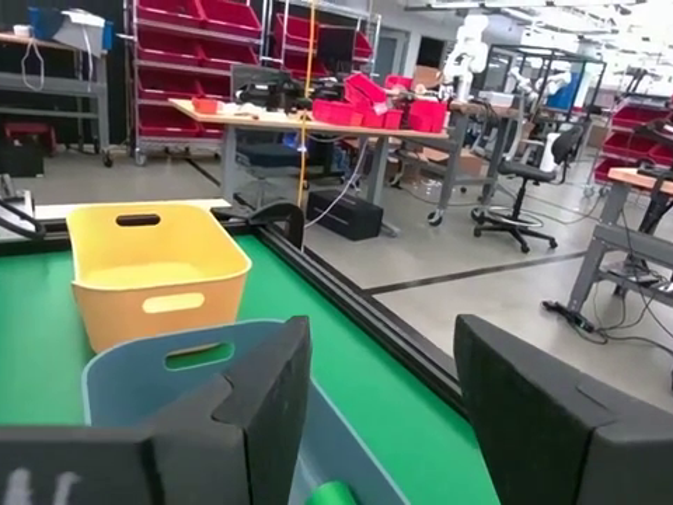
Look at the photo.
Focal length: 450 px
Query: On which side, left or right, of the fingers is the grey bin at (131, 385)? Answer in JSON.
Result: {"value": "left"}
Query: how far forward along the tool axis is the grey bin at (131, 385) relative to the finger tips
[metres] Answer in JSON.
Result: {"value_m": 0.13}
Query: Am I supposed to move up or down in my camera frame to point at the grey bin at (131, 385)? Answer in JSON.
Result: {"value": "down"}
